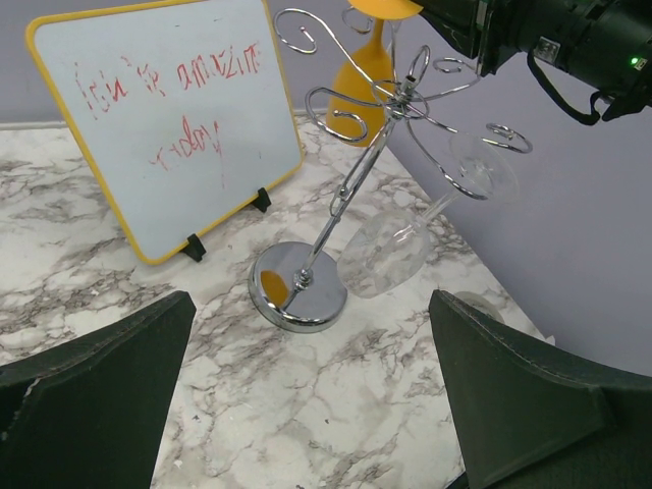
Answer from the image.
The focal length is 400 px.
Question: Distance from camera to point (465, 106): does it exceed 2 m? Format: JSON
Answer: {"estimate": false}

Question: Hey, which is nearer the camera, point (116, 269) or point (518, 71)? Format: JSON
Answer: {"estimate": "point (116, 269)"}

Question: I'm wondering how far point (481, 305) is from point (518, 71). [meters] Format: JSON
Answer: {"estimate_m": 0.409}

